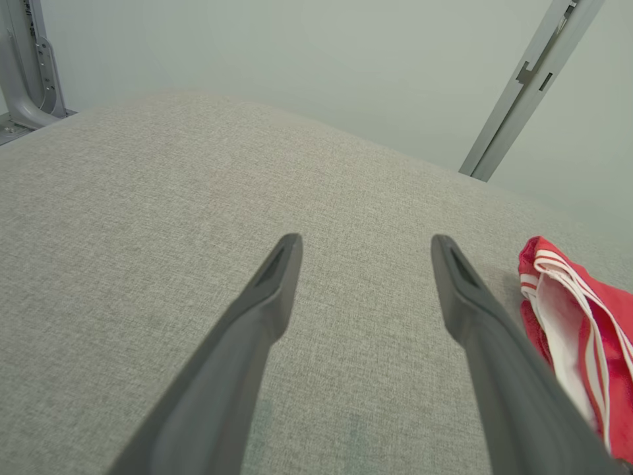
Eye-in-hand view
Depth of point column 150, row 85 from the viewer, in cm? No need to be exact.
Approximately 74 cm.

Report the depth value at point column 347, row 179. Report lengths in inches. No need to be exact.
Approximately 13 in.

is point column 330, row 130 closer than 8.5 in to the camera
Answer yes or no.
No.

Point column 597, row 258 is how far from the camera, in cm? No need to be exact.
Approximately 31 cm.

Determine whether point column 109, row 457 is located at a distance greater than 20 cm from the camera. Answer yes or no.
No.

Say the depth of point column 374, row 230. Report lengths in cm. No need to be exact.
Approximately 27 cm.

